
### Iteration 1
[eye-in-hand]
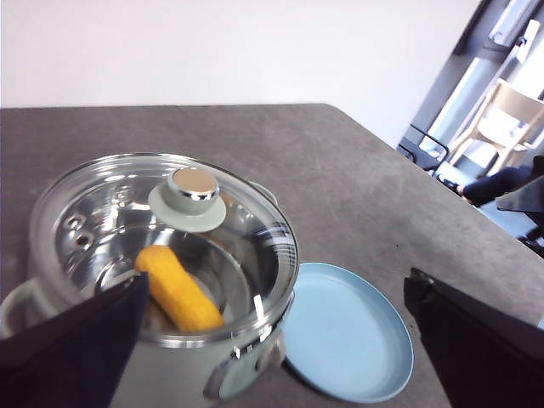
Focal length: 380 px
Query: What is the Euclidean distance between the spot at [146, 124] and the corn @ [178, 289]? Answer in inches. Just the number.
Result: 18.9
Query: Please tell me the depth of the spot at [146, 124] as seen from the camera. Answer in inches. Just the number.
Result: 29.6

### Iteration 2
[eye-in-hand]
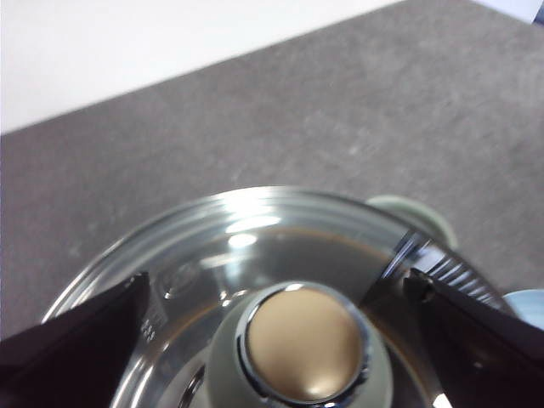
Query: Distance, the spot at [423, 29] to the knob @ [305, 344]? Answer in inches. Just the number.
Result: 28.6
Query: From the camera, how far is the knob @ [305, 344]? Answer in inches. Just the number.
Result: 5.2
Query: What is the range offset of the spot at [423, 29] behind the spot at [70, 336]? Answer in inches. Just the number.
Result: 24.3
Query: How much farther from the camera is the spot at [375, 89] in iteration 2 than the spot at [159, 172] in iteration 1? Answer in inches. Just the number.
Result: 5.8

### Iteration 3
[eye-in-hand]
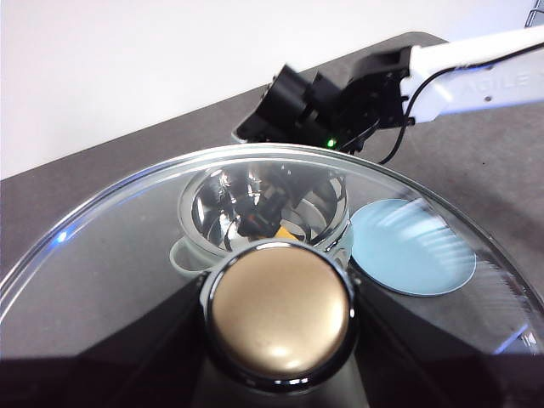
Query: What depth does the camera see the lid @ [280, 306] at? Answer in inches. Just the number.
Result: 3.9
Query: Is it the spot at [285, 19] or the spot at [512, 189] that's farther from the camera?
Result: spot at [285, 19]
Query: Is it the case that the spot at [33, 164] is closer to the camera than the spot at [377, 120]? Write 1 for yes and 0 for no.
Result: 0
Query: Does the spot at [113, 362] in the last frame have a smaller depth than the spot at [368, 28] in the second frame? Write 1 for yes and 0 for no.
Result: 1

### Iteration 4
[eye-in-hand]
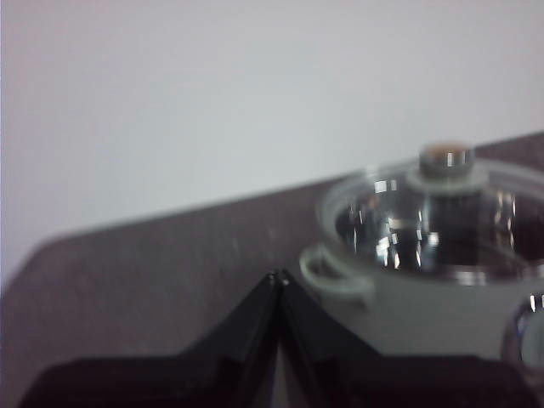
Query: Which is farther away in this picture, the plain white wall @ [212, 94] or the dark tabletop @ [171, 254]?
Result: plain white wall
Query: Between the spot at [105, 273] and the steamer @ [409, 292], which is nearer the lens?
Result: steamer @ [409, 292]
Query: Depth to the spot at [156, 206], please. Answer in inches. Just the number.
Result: 31.8
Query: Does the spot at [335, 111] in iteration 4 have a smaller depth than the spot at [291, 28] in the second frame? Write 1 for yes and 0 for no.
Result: 0
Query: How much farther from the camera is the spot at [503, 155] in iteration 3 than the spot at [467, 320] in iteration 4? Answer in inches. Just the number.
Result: 19.0
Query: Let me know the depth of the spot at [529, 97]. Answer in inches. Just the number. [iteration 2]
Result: 22.5
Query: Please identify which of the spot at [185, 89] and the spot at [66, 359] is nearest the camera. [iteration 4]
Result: spot at [66, 359]
